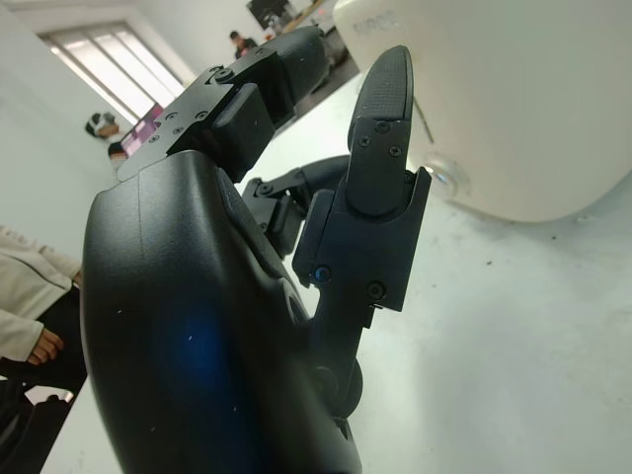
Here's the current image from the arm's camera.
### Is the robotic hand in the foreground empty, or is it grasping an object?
Empty

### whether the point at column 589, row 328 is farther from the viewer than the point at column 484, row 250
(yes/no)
no

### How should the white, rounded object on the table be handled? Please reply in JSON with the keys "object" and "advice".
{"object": "white rounded object", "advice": "Approach it slowly and apply gentle, even pressure so as not to scratch its surface or knock it over."}

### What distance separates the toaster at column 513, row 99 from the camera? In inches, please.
around 5.0 in

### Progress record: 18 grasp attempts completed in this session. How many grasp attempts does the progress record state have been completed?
The progress record states that 18 grasp attempts have been completed.

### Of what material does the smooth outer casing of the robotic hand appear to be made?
The outer casing of the robotic hand appears to be made of rigid plastic.

